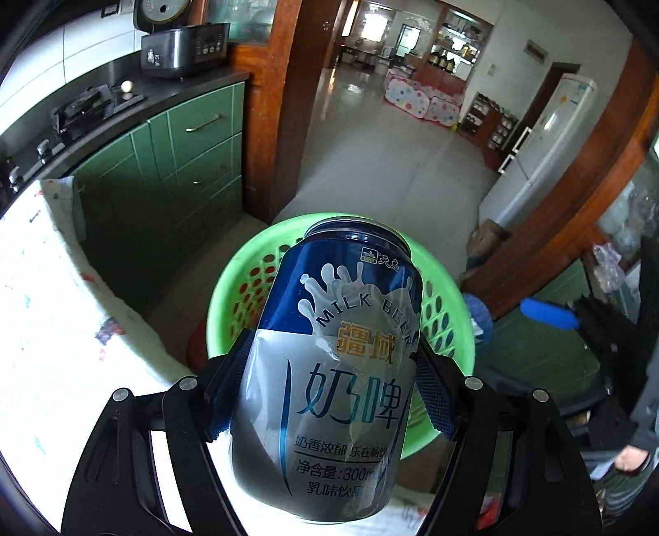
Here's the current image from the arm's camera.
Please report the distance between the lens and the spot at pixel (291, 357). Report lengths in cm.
7.7
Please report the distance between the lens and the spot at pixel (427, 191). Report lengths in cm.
182.7
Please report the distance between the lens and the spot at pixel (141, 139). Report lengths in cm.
45.0
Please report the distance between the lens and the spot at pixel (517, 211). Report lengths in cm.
128.0
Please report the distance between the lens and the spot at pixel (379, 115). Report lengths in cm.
262.3
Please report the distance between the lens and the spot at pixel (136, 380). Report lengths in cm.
13.5
